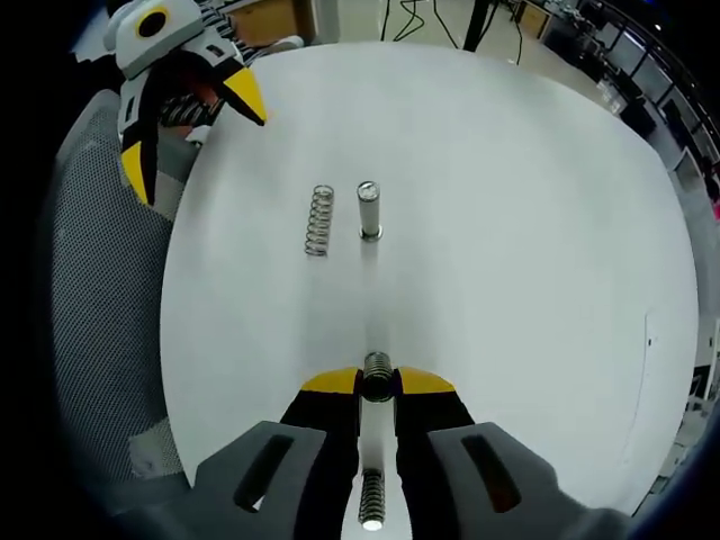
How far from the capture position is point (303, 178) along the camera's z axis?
0.185 meters

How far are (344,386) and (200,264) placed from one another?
163 millimetres

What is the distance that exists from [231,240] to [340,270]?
0.319ft

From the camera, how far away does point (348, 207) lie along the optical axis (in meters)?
0.177

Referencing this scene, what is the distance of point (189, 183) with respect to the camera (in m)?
0.193

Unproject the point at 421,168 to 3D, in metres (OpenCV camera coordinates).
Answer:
(0.044, -0.081, 0.186)

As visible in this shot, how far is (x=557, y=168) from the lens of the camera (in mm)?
190

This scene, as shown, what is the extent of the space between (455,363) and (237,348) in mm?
157

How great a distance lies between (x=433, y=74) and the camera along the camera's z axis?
0.228m

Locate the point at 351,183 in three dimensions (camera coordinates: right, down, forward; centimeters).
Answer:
(-1.4, -6.5, 18.2)

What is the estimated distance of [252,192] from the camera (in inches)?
7.24

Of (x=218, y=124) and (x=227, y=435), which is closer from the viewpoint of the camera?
(x=227, y=435)

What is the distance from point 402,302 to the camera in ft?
0.519

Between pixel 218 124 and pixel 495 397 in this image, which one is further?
pixel 218 124

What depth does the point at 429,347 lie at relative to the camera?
150mm

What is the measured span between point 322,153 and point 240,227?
9.5 cm
